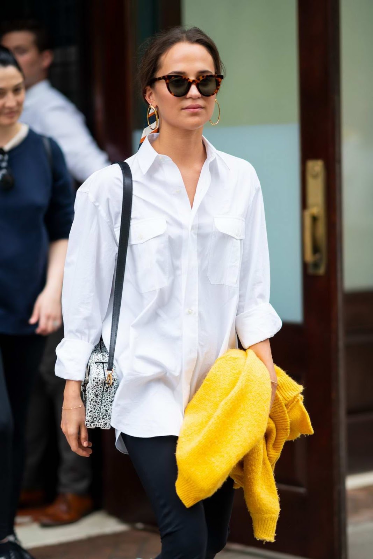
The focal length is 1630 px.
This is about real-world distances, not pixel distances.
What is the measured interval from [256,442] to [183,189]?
2.35 ft

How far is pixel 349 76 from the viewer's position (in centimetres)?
885

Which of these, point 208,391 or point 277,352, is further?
point 277,352

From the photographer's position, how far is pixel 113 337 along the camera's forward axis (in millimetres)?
4312

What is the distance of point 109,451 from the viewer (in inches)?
314

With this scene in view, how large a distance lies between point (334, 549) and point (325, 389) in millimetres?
657

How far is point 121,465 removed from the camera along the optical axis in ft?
25.9

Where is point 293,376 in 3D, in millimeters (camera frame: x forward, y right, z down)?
(6707, 441, 400)

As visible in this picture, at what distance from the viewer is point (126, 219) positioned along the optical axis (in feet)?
13.9

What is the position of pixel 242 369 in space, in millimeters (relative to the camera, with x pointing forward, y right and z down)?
(4121, 141, 226)

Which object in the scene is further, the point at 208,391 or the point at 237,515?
the point at 237,515

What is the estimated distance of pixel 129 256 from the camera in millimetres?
4293

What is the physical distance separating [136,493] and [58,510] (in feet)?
1.58

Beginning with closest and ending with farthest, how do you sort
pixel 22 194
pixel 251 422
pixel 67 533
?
1. pixel 251 422
2. pixel 22 194
3. pixel 67 533

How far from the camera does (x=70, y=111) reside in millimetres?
7859

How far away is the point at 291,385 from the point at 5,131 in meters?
2.05

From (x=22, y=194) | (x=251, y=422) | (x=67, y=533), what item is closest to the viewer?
(x=251, y=422)

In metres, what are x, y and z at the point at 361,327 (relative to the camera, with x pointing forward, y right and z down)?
(9.02, 0.97, 0.27)

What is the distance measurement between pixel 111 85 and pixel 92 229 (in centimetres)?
358

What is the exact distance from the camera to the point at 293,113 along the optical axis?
6.64 metres

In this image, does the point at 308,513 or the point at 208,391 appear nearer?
the point at 208,391

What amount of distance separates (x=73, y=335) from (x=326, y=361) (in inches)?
91.0

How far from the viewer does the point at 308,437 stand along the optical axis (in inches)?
259
